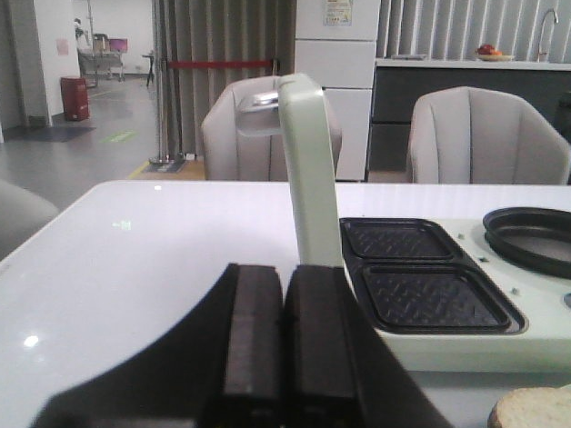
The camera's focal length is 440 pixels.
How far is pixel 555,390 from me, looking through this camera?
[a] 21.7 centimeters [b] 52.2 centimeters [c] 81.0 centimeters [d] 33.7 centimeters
[d]
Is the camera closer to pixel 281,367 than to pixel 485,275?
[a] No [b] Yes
[b]
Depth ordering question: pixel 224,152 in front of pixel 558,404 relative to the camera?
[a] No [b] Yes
[a]
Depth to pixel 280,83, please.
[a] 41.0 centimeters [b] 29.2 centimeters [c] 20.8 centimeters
[a]
